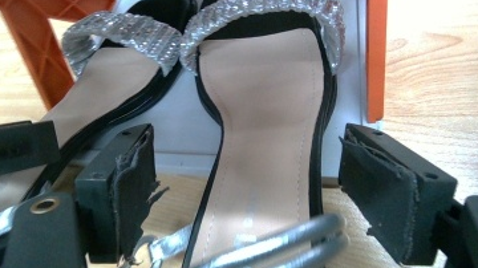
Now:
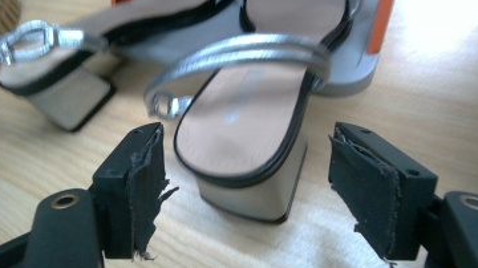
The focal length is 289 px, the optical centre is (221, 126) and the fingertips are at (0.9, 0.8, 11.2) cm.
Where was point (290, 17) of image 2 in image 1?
[261, 89]
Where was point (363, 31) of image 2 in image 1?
[352, 83]
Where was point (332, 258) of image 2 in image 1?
out of view
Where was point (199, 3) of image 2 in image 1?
[145, 84]
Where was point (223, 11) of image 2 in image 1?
[176, 81]
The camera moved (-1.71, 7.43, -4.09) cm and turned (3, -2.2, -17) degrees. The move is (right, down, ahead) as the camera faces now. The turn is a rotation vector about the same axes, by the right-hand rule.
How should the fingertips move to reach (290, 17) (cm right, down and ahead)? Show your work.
Same point in image 1: (261, 89)
Lens distortion: small
Corrected for the turn = (261, 89) rotated by (-3, 2.2, 17) degrees = (279, 119)
Disparity in y = 119 − 17 = 102 px
Pixels from centre = 119 − 126 = -7 px
Depth = (focal length × move down − pixels from centre × move ahead) / disparity = (289 × 7.43 − (-7) × (-4.09)) / 102 = (2147.27 − 28.63) / 102 = 2118.64 / 102 = 20.8 cm
Right of the camera = (x − centre x) × depth / focal length = (290 − 221) × 20.8 / 289 = 5.0 cm
Down from the camera = (y − centre y) × depth / focal length = (17 − 126) × 20.8 / 289 = -7.8 cm
Offset = (right, down, depth) − fingertips = (5.0, -7.8, 20.8) − (0.9, 0.8, 11.2) = (4.1, -8.6, 9.6) cm
Between the fingers? no
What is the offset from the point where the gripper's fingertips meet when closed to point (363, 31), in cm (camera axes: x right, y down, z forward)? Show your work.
Same point in image 1: (352, 83)
Lens distortion: small
Corrected for the turn = (352, 83) rotated by (-3, 2.2, 17) degrees = (370, 140)
Disparity in y = 140 − 31 = 109 px
Pixels from centre = 140 − 126 = 14 px
Depth = (focal length × move down − pixels from centre × move ahead) / disparity = (289 × 7.43 − 14 × (-4.09)) / 109 = (2147.27 − (-57.26)) / 109 = 2204.53 / 109 = 20.2 cm
Right of the camera = (x − centre x) × depth / focal length = (363 − 221) × 20.2 / 289 = 9.9 cm
Down from the camera = (y − centre y) × depth / focal length = (31 − 126) × 20.2 / 289 = -6.6 cm
Offset = (right, down, depth) − fingertips = (9.9, -6.6, 20.2) − (0.9, 0.8, 11.2) = (9.0, -7.4, 9.0) cm
Between the fingers? no
